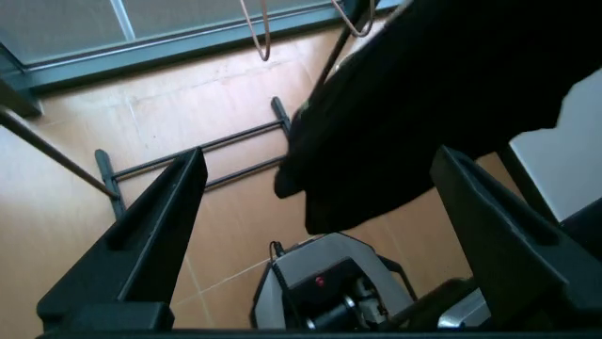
**Question:** Measure how far the surface at column 65, row 232 and the surface at column 237, row 52 are from each other.
Options: 1.96 m | 3.78 m | 1.01 m
**Answer:** 1.01 m

**Question:** Which is the far one, the surface at column 378, row 287 or the surface at column 237, row 52?
Options: the surface at column 378, row 287 | the surface at column 237, row 52
**Answer:** the surface at column 237, row 52

**Question:** What depth does the camera see the surface at column 238, row 18 at?
Options: 1.40 m | 0.87 m
**Answer:** 1.40 m

